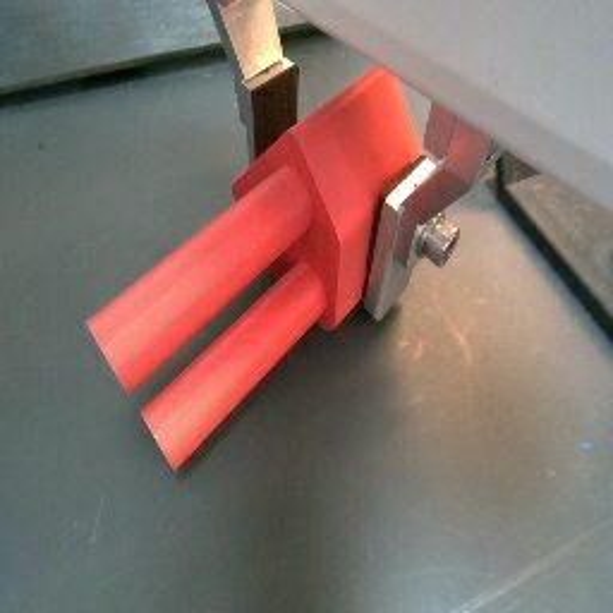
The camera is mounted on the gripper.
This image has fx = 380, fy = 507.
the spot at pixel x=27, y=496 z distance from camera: 11 cm
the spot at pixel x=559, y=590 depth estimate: 10 cm
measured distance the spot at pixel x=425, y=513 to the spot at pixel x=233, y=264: 8 cm
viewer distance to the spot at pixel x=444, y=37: 6 cm
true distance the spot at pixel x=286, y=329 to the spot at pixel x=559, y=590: 9 cm
